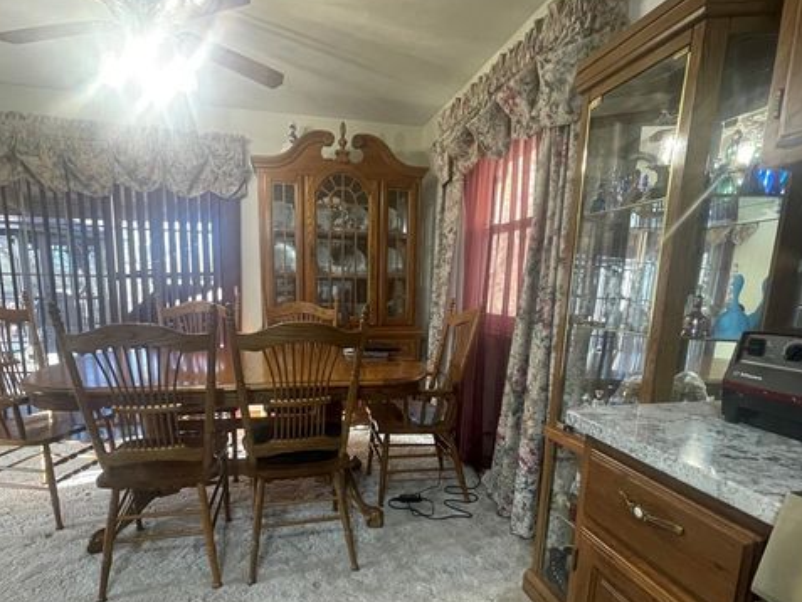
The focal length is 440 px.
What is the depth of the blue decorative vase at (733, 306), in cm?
127.6
